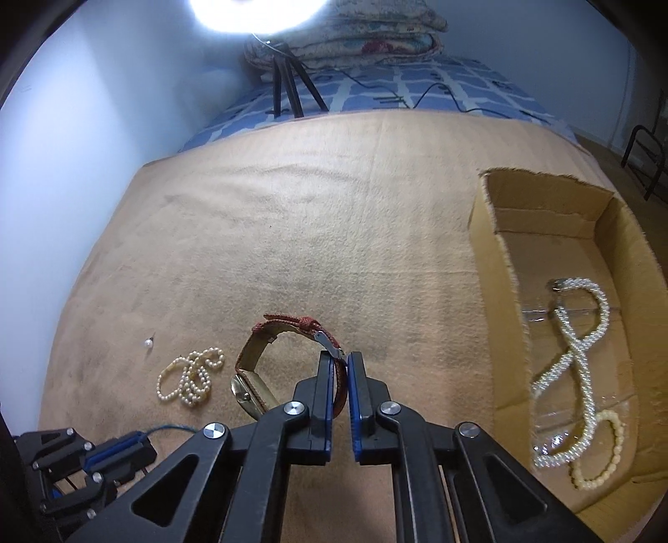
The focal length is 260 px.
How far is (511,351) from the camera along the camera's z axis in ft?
0.343

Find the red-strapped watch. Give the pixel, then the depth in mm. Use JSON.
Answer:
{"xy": [288, 359], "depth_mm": 175}

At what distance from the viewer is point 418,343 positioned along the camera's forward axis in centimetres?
16.2

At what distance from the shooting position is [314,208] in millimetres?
249

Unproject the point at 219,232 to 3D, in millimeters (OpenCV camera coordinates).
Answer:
(-130, -66, 263)

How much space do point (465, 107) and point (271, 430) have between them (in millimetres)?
579

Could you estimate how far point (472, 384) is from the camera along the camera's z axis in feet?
0.459

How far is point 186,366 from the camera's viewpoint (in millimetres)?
186

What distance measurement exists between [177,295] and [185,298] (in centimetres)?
1.4

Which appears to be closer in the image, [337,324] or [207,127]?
[337,324]

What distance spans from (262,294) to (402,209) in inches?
5.79

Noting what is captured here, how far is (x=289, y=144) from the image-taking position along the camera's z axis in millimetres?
337

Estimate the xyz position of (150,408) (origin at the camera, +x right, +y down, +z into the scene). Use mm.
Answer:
(-168, 107, 171)

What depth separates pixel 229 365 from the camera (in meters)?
0.180

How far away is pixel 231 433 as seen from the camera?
0.227ft

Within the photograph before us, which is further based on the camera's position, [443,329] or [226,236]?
[226,236]

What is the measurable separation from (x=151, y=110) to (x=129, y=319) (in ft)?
1.948

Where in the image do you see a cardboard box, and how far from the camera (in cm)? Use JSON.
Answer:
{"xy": [542, 217], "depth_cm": 16.6}

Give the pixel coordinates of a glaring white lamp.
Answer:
(259, 13)

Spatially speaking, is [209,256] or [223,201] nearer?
[209,256]
